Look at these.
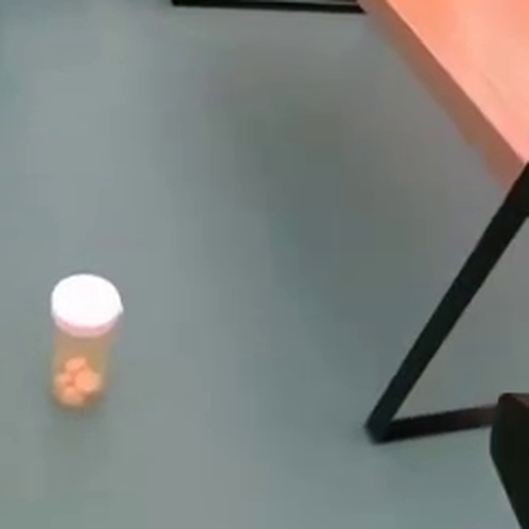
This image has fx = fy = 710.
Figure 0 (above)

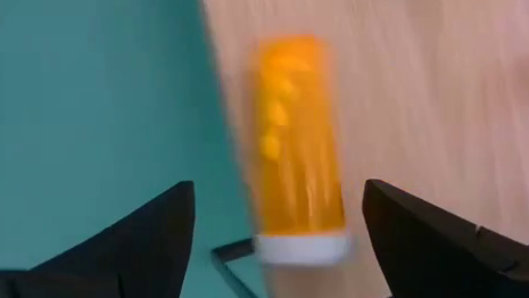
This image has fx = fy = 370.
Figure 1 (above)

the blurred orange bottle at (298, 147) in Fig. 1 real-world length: 71 mm
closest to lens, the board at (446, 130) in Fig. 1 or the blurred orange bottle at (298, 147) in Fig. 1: The blurred orange bottle
